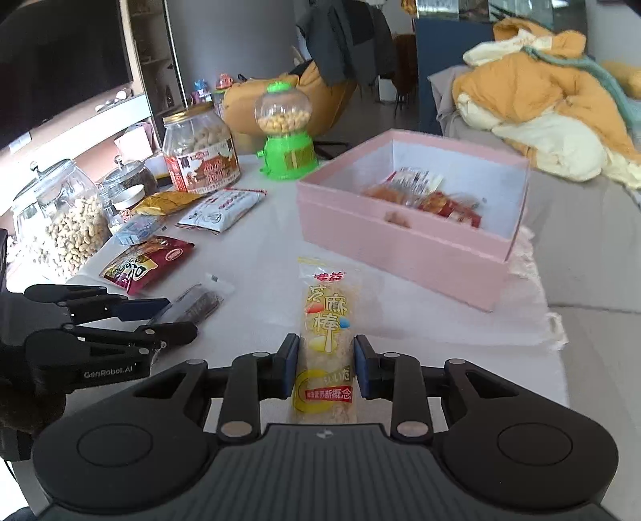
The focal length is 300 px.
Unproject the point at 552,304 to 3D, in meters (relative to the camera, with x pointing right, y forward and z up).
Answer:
(0.301, 0.310, -0.044)

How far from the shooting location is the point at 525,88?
1.951 ft

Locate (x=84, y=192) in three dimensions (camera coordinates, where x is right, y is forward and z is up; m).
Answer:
(-0.648, 0.589, 0.210)

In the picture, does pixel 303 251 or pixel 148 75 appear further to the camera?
pixel 148 75

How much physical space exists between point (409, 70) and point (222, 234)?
247.1 centimetres

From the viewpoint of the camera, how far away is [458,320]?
0.21 m

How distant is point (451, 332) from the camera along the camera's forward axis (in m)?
0.20

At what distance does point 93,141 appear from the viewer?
1418 mm

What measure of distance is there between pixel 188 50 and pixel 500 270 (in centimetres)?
322.1

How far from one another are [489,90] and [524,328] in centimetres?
86.5

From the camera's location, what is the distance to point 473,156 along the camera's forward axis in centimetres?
31.4

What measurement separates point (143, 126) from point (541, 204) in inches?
93.13

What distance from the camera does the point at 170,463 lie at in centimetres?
4.1

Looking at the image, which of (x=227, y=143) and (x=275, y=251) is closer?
(x=275, y=251)

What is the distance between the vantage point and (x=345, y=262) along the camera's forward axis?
0.896 ft

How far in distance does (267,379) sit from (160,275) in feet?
0.86

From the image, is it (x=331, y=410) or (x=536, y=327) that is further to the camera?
(x=536, y=327)

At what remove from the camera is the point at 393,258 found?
0.24 meters

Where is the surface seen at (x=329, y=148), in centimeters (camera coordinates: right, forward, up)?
(3.5, 201.0, 87.6)

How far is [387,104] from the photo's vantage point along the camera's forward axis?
120.89 inches

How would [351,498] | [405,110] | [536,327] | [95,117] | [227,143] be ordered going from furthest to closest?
[405,110], [95,117], [227,143], [536,327], [351,498]

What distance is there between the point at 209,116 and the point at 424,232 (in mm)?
368

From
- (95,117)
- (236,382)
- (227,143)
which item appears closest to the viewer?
(236,382)
